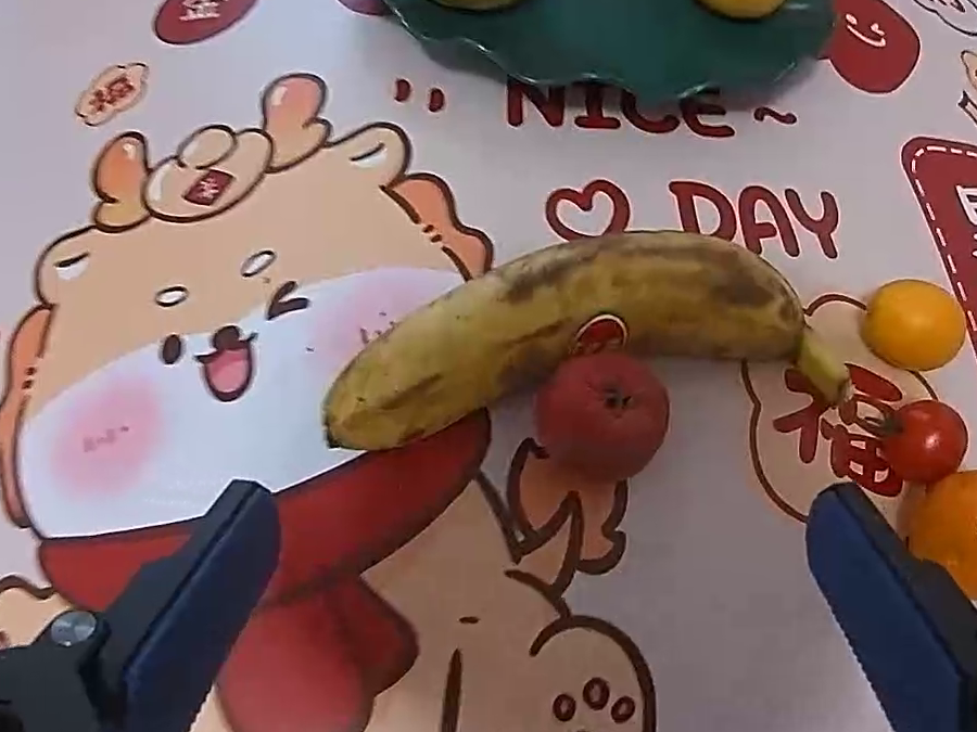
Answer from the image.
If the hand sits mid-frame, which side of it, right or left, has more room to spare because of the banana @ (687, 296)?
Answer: left
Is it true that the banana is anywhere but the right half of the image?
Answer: no
